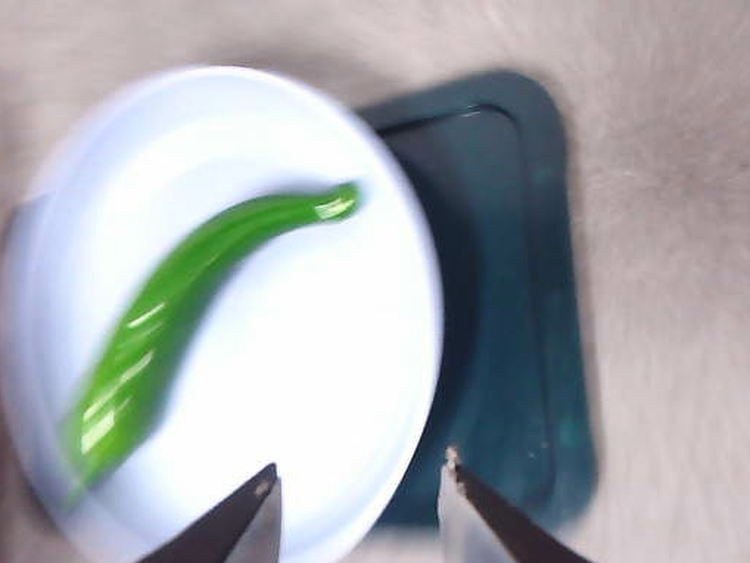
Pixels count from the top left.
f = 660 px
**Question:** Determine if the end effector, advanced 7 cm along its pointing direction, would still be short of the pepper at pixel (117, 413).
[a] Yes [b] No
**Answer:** a

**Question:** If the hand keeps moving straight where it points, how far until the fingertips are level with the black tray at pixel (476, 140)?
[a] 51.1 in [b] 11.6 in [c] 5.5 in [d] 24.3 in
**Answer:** c

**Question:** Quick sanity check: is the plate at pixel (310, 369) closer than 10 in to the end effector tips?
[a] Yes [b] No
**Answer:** a

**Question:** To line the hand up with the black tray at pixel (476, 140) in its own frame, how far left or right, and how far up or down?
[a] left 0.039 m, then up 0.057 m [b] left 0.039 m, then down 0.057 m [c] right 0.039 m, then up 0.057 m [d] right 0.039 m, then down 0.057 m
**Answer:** c

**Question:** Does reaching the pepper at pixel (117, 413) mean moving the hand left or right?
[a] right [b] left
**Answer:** b

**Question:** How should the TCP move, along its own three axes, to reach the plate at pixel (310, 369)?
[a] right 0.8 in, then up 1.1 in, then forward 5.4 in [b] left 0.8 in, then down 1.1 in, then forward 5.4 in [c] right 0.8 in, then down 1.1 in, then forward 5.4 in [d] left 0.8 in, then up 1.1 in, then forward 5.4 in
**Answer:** b

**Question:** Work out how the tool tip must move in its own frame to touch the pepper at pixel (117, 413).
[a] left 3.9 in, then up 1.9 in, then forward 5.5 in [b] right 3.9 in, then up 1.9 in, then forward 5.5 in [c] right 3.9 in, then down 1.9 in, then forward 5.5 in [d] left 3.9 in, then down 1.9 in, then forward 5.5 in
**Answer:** d

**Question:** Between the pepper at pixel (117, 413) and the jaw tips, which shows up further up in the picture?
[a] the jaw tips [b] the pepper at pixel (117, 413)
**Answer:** b

